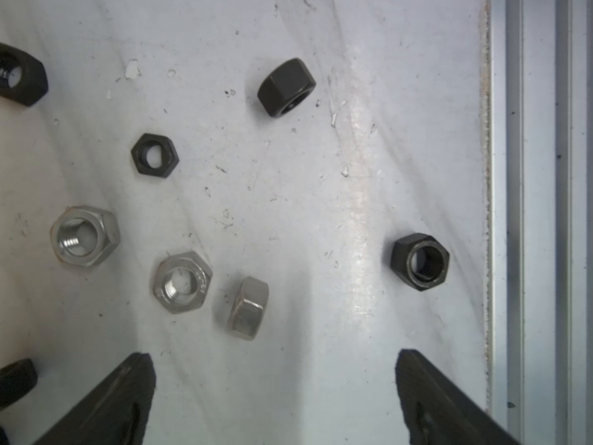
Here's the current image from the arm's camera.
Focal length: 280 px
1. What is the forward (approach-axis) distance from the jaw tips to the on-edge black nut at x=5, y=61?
6.9 centimeters
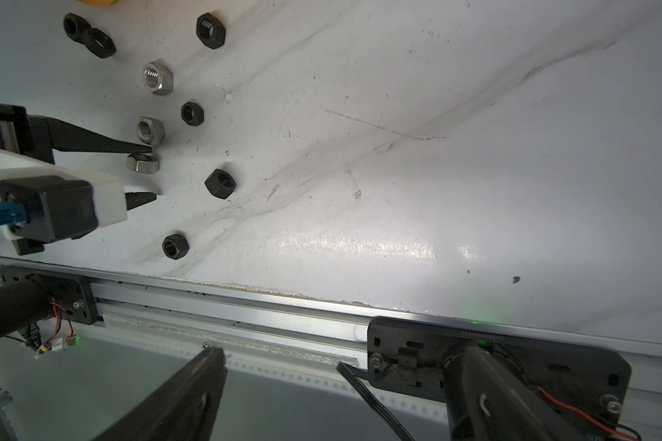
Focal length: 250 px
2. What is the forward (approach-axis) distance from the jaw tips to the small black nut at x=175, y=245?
16.8 centimeters
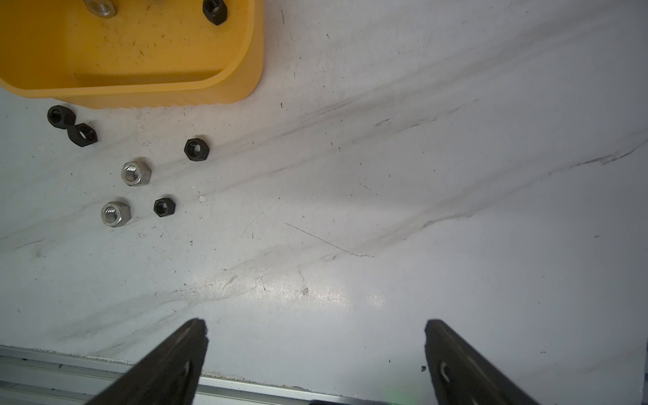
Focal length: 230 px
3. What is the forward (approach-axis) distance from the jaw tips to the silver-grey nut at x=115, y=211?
16.1 centimeters
